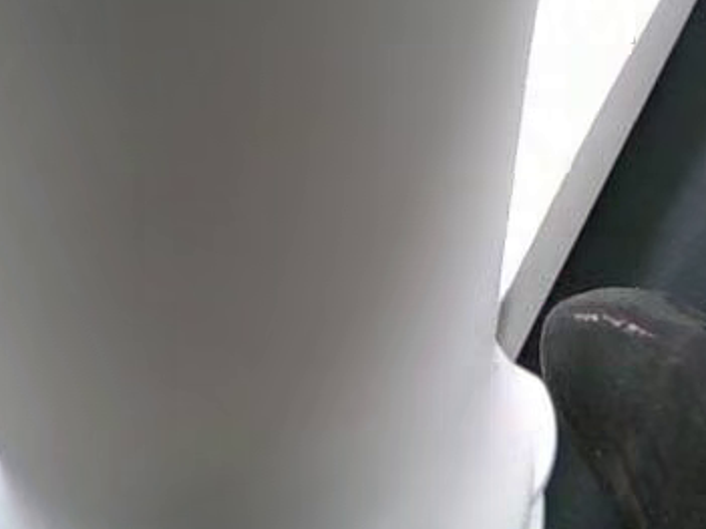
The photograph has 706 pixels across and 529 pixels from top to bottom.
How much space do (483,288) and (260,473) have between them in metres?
0.021

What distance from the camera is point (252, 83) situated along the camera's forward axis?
0.152 ft

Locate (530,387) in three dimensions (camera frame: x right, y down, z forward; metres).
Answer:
(0.017, 0.012, 0.082)

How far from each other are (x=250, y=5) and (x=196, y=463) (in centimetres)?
3.0

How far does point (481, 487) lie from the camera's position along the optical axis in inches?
2.69

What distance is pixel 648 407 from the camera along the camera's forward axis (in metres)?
0.077

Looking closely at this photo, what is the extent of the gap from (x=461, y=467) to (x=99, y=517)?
2.8cm

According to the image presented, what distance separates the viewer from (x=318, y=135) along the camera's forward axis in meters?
0.050

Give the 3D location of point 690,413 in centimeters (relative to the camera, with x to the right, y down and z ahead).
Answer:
(2.9, 1.3, 7.3)

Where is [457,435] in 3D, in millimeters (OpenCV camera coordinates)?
(8, 13, 64)

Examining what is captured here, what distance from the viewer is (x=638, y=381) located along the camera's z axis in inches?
3.12

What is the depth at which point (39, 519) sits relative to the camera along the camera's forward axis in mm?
59

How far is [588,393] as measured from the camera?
0.283ft

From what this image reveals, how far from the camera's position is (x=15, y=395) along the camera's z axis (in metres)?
0.054

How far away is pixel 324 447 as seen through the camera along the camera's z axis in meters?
0.055

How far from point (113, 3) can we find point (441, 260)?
0.027 meters
